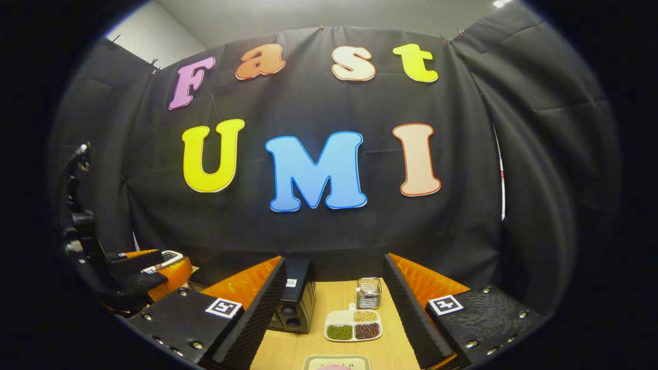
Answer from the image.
How much distance lies between point 369,130 and point 375,222, point to point? Answer in millimetres.

Roughly 382 mm

Calculate the distance from point 279,195 to point 434,132. Answer in millimetres.

Roughly 659 mm

Can you tell how far point 434,132 is from the camera? Answer in millimetres.

Roughly 665 mm

Estimate depth: point 256,127. Answer in millimetres.

Roughly 662 mm

How far into the scene is point 371,269, counting from the camera? Answer in millimetres.

Roughly 675 mm

What's the distance to point 369,130 from the camera position? Answer in millimetres.

Roughly 667 mm

How much distance separates the camera from point 327,281? Answer in millimetres.

Roughly 679 mm

